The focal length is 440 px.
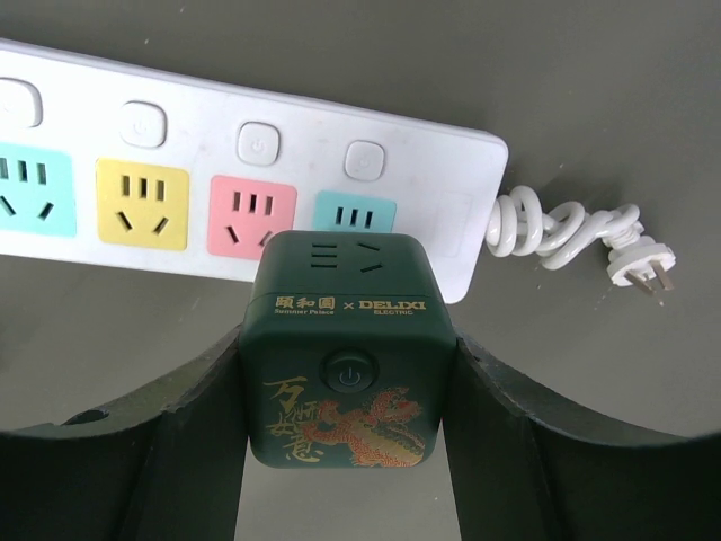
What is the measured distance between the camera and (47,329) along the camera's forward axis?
0.710ft

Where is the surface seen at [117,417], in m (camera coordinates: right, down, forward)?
(-0.041, 0.024, 0.074)

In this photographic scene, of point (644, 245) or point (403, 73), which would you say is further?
point (644, 245)

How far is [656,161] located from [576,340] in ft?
0.357

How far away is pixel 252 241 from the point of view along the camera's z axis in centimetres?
18.3

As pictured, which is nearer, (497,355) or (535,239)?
(535,239)

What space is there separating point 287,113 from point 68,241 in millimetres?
100

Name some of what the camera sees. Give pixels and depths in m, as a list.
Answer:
- dark green cube plug (352, 327): 0.110 m
- counter (586, 68): 0.200 m
- power strip (147, 192): 0.169 m

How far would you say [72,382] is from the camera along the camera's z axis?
23.0 centimetres

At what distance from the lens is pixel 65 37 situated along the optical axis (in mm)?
169

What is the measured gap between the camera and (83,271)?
0.207 metres

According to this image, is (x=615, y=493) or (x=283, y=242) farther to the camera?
(x=283, y=242)

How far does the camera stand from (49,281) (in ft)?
0.678

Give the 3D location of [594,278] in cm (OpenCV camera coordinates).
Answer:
(13.3, 0.3, 24.9)

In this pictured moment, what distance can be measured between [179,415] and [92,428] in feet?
0.053

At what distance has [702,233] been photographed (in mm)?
247

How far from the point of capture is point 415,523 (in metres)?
0.316

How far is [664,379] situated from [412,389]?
258mm
